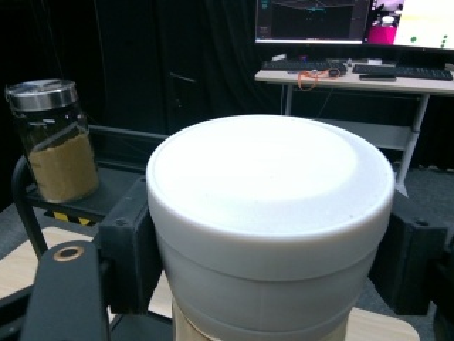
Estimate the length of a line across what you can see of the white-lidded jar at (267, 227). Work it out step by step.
Real size ≈ 4.7 cm
Edge pixels: (156, 227), (385, 227)
Size in pixels = 385 − 156 = 229 px
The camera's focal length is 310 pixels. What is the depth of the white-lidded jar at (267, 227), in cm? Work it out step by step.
Depth = focal length × real size ÷ size in pixels = 310 × 4.7 ÷ 229 = 6.4 cm
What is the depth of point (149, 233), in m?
0.075
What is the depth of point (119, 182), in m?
0.327
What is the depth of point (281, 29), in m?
1.851
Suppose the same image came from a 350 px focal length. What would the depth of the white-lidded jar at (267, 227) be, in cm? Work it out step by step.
Depth = focal length × real size ÷ size in pixels = 350 × 4.7 ÷ 229 = 7.2 cm
